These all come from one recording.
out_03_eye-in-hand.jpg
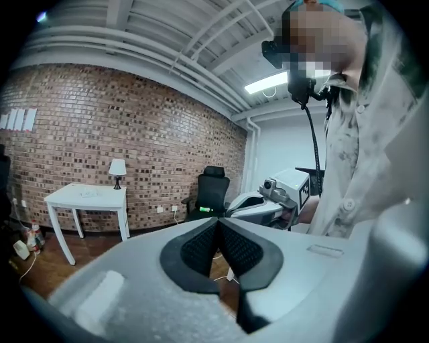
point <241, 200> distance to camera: 21 cm.
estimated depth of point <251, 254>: 6 cm.
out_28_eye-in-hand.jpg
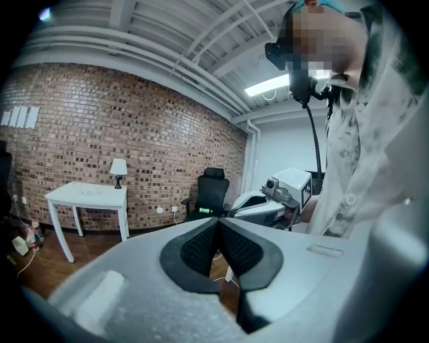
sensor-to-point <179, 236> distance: 7 cm.
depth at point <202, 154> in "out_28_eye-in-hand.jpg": 189 cm.
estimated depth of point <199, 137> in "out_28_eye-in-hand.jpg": 179 cm.
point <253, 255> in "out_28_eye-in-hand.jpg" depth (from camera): 6 cm.
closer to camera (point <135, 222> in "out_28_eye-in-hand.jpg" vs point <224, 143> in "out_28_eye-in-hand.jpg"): Point <135, 222> in "out_28_eye-in-hand.jpg".
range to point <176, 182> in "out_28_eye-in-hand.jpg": 158 cm.
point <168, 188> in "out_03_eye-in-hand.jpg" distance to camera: 149 cm.
